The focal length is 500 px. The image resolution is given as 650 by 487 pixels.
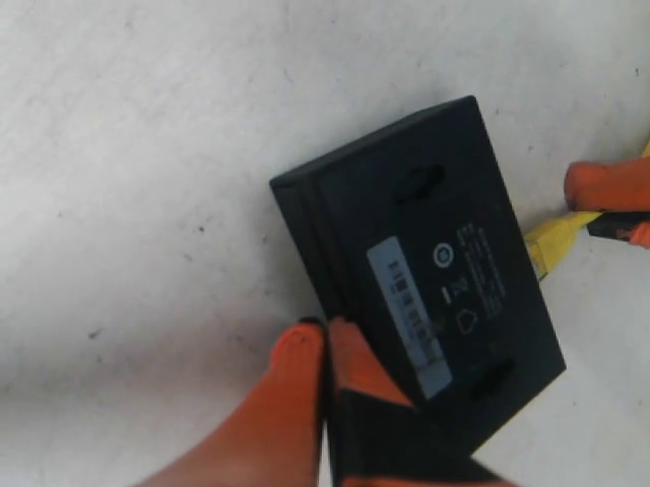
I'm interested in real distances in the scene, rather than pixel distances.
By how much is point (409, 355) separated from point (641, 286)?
14.2 centimetres

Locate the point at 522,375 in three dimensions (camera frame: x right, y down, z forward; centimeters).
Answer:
(5.5, 4.2, 13.8)

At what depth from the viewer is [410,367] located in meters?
0.121

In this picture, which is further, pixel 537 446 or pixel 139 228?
pixel 537 446

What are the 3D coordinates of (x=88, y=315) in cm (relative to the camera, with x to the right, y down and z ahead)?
(-5.3, 2.1, 11.3)

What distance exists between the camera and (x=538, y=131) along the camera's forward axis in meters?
0.181

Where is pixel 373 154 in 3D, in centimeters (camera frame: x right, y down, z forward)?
(1.2, -1.6, 11.7)

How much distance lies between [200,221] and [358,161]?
4.2 cm

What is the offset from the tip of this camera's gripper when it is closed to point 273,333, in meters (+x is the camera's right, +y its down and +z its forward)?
(-0.015, -0.002, 0.014)

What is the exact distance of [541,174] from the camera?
181mm

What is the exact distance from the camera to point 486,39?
0.169m

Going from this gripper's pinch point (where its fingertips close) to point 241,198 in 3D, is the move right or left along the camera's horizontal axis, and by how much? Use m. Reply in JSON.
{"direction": "left", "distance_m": 0.023}

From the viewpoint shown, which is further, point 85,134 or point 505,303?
point 505,303

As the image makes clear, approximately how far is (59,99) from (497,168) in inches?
4.24

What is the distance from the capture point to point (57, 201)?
110 mm

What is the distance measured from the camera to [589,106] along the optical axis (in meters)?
0.193

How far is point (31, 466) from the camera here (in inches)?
4.25

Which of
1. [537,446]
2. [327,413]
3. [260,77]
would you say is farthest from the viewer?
[537,446]

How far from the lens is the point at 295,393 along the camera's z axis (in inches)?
3.26

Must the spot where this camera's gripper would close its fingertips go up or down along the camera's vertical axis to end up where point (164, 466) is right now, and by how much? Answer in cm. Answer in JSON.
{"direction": "down", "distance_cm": 2.7}

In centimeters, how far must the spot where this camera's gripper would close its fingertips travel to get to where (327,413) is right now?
1.7

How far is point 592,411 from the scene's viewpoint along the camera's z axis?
194 millimetres

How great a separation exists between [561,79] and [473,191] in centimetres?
8.6

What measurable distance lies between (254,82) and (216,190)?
0.099 feet

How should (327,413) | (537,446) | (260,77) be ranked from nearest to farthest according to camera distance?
(327,413) → (260,77) → (537,446)

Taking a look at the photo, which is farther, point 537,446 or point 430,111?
point 537,446
